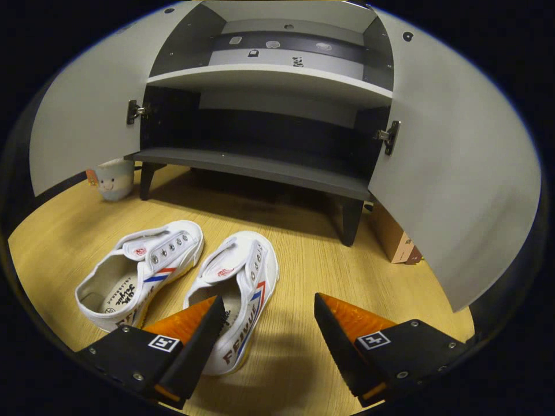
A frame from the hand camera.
camera range to pixel <350, 212> (cm) ... 34
greater camera distance (the open cabinet at <266, 167>, pixel <309, 192>) ... pixel <309, 192>
sensor-to-floor at <312, 254> distance (cm) ... 32
camera depth of pixel <151, 273> (cm) ... 15
pixel <282, 308> depth estimate (cm) ... 21
pixel <295, 307> vs pixel <310, 221> nearer ... pixel <295, 307>
pixel <247, 82> z-depth (cm) ... 32
